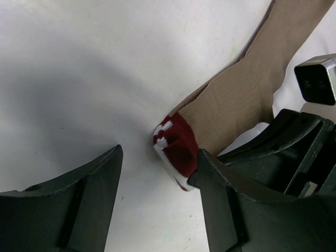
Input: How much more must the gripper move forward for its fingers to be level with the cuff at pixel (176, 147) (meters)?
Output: roughly 0.006 m
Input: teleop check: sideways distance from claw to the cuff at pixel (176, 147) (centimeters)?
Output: right by 1.3 cm
